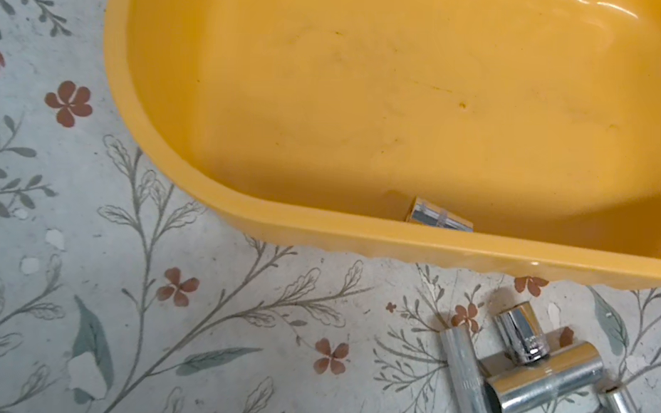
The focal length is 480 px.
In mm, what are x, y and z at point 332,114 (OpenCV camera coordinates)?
(2, -34, 209)

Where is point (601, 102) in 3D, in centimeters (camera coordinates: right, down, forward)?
(12.9, -4.6, 21.9)

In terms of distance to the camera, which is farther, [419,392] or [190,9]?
[190,9]

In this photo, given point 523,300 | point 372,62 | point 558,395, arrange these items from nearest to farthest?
point 558,395 → point 523,300 → point 372,62

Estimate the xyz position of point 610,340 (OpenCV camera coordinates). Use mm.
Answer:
(121, 54, 188)

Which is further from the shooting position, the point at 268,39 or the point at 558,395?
the point at 268,39

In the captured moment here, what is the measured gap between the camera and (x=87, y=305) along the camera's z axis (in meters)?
0.18

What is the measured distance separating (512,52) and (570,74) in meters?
0.03

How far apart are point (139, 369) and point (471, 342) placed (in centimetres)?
12.3

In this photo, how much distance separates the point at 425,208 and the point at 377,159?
2.9 cm

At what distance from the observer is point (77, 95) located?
0.21 m

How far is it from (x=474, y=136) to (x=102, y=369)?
0.17 meters

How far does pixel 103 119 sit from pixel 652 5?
256mm

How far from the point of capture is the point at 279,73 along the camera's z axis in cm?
21.4

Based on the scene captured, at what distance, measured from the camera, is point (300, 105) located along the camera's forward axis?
21.0 cm

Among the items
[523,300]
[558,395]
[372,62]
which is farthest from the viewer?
[372,62]

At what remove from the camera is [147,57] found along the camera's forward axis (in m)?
0.16

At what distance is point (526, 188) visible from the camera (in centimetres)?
20.3

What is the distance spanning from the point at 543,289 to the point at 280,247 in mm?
112

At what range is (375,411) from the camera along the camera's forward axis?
176mm

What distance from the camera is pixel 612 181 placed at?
0.21 metres

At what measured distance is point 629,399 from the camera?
0.18 metres

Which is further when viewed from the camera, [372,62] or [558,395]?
[372,62]
